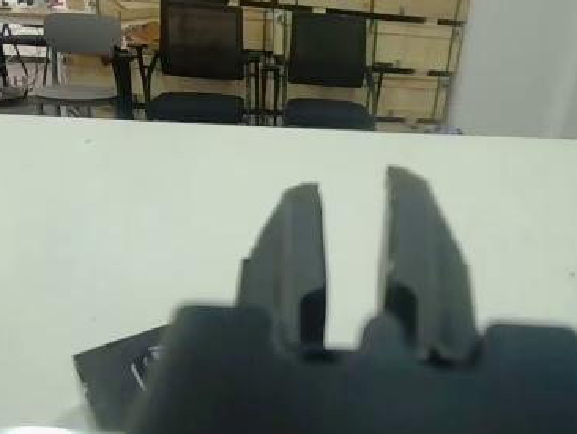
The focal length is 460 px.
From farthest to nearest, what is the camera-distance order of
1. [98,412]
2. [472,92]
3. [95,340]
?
[472,92]
[95,340]
[98,412]

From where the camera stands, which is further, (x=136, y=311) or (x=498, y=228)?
(x=498, y=228)

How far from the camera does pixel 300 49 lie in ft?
7.71

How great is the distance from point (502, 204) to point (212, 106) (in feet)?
5.65

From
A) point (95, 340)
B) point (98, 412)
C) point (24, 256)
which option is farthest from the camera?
point (24, 256)

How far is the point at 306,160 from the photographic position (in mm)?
542

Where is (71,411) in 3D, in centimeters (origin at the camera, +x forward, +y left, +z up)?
(21.7, 9.5, -8.6)

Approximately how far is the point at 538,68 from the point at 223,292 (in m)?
2.53

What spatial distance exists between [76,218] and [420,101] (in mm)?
2623

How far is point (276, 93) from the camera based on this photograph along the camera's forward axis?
249.4 centimetres

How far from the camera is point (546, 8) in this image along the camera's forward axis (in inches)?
86.84

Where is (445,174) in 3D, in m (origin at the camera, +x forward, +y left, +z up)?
(0.514, -0.178, 0.049)

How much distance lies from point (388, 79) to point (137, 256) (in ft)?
8.42

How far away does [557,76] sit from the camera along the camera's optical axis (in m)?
2.22

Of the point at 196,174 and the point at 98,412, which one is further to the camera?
the point at 196,174

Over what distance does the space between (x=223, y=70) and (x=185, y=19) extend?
27.1 cm

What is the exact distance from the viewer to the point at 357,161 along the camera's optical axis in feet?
1.78

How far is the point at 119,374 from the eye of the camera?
0.658 feet

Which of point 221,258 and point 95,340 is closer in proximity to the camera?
point 95,340

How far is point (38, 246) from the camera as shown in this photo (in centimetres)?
35.0

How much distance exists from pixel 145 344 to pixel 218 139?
422 mm

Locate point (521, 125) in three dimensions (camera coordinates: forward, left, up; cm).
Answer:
(243.2, -127.4, 50.7)

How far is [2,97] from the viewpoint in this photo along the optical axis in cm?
320.3
